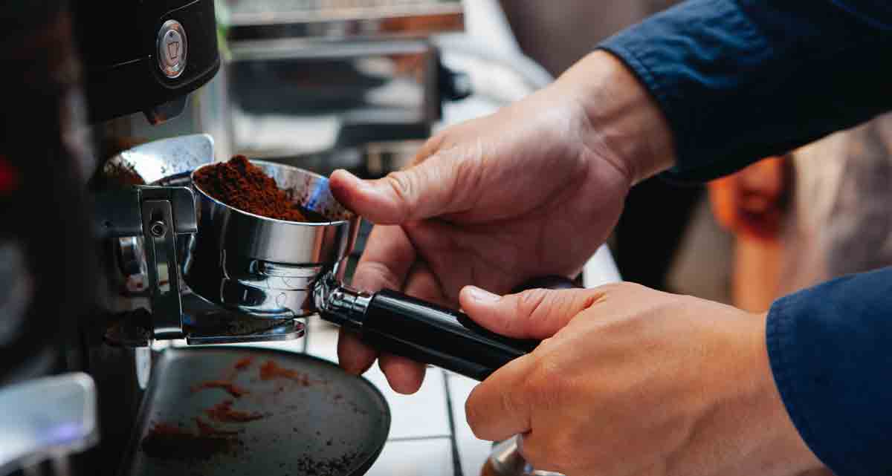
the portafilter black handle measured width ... 26 millimeters
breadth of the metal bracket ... 41 millimeters
